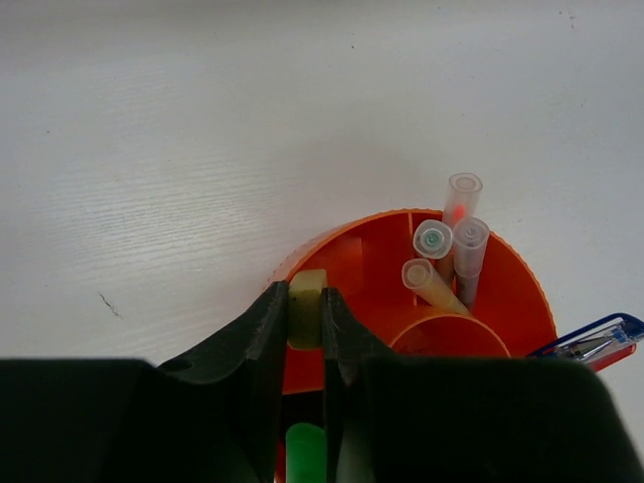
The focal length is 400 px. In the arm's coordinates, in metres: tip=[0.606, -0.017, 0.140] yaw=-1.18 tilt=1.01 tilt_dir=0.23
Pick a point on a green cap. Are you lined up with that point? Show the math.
Green cap: at (305, 438)
Spot straight below the gripper: (303, 292)
Offset right in the picture ≈ 0.003 m
Offset up in the picture ≈ -0.056 m
Picture right, in the arm's axes = (cos(yaw), sin(yaw)) = (cos(-1.18), sin(-1.18)) = (0.381, -0.925)
Picture up, in the arm's axes = (-sin(yaw), cos(yaw)) = (0.925, 0.381)
Move = offset right × picture right + offset up × picture up = 0.003 × (0.381, -0.925) + (-0.056) × (0.925, 0.381) = (-0.051, -0.024) m
Target = tip + move = (0.606, -0.017) + (-0.051, -0.024) = (0.555, -0.041) m
Distance to move = √((-0.051)² + (-0.024)²) = 0.056 m
Lined up (within 0.02 m)? 0.056 ≥ 0.02, so no
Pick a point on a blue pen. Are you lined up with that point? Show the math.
Blue pen: at (616, 332)
Spot straight below the gripper: (303, 292)
Offset right in the picture ≈ 0.128 m
Offset up in the picture ≈ -0.017 m
Picture right, in the arm's axes = (cos(yaw), sin(yaw)) = (cos(-1.18), sin(-1.18)) = (0.381, -0.925)
Picture up, in the arm's axes = (-sin(yaw), cos(yaw)) = (0.925, 0.381)
Move = offset right × picture right + offset up × picture up = 0.128 × (0.381, -0.925) + (-0.017) × (0.925, 0.381) = (0.033, -0.125) m
Target = tip + move = (0.606, -0.017) + (0.033, -0.125) = (0.639, -0.142) m
Distance to move = √(0.033² + (-0.125)²) = 0.129 m
Lined up (within 0.02 m)? 0.129 ≥ 0.02, so no
